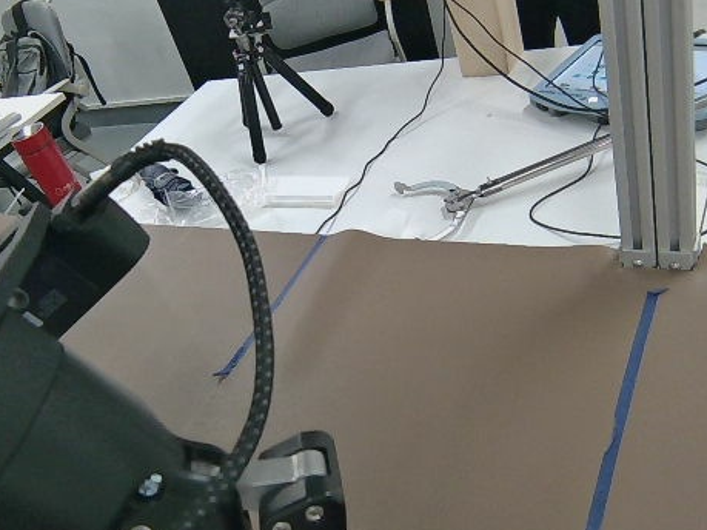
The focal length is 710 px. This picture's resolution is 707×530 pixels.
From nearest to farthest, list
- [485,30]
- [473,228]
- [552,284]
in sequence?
[552,284], [473,228], [485,30]

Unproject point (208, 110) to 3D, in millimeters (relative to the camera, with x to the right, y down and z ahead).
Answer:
(-338, -362, 1654)

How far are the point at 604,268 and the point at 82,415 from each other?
640 mm

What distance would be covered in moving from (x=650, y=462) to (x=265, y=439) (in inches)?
13.31

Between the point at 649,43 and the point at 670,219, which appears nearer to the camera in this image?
the point at 649,43

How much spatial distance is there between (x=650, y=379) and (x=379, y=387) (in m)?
0.240

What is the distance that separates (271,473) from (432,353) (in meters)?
0.527

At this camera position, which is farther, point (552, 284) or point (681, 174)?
point (552, 284)

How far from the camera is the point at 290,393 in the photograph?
0.719 m

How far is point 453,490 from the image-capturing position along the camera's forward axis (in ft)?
1.898

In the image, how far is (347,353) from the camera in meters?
0.740

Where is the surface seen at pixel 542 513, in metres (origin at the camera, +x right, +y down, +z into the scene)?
(0.142, 0.187, 0.541)

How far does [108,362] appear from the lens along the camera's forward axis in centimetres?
85.4

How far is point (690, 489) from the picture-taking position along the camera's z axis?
52.3cm

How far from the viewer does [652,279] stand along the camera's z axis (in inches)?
27.17

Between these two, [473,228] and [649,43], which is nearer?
[649,43]

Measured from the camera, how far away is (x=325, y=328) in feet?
2.560

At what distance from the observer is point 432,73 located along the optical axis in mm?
1438

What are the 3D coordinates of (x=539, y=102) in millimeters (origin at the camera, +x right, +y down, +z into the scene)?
(305, -267, 1181)

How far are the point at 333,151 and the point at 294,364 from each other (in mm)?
645

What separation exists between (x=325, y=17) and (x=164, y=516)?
2578 mm

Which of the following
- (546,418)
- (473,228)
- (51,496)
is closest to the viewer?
(51,496)

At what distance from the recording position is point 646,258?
0.690m
